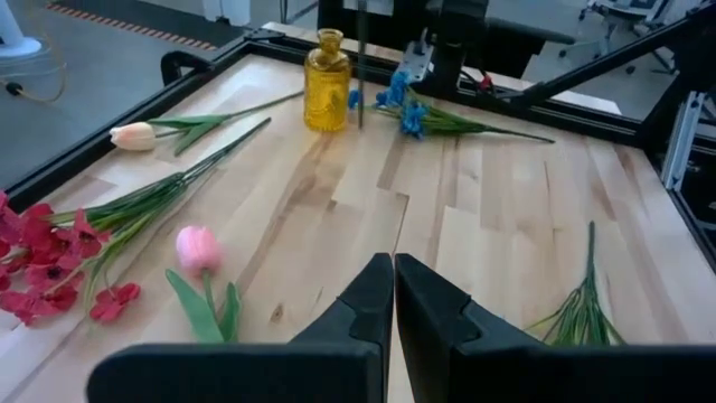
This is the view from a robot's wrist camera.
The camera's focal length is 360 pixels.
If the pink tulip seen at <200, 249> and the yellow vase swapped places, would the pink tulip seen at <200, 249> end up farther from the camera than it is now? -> Yes
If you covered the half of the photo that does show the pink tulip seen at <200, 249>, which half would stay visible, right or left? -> Right
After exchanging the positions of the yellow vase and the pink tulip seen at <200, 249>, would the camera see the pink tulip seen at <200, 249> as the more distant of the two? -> Yes
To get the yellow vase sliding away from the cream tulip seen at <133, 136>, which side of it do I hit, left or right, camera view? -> Left
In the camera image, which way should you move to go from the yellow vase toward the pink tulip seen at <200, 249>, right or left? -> Left
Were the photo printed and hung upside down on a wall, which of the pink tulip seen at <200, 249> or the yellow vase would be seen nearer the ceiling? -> The pink tulip
